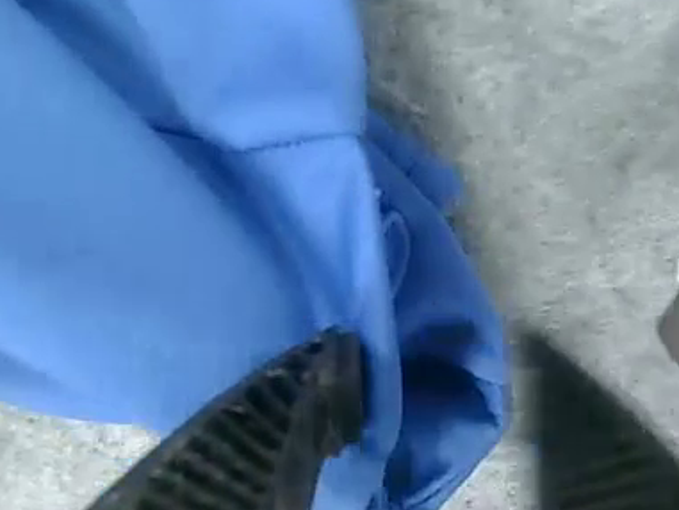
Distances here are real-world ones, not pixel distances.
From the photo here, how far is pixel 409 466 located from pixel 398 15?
0.095 m

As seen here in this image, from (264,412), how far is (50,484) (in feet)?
0.553

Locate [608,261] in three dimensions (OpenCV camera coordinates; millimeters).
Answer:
(59, 1, 172)

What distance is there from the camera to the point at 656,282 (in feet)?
0.569

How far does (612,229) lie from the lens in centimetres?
16.7

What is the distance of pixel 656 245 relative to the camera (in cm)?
16.8

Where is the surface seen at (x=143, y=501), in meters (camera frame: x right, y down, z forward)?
(-0.022, 0.028, 0.094)

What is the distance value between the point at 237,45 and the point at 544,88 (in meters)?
0.057

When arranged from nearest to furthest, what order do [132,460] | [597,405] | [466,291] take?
1. [597,405]
2. [466,291]
3. [132,460]

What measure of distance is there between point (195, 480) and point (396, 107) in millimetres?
88

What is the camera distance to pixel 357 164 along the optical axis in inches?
5.63

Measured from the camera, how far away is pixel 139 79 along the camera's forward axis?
0.157 m

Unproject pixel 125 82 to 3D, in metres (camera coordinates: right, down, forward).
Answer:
(-0.040, -0.033, 0.158)

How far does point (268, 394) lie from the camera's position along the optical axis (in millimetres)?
116

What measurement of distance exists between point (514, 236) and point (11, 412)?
0.154 metres

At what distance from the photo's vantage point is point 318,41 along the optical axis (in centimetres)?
13.6

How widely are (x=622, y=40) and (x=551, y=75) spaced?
1.4 centimetres

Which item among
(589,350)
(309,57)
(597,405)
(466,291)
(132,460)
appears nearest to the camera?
(597,405)

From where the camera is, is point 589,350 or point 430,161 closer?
point 430,161

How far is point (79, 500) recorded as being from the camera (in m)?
0.258

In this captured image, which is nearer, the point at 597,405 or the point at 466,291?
the point at 597,405

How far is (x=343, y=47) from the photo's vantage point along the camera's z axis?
0.442 feet

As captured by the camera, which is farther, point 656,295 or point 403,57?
point 656,295
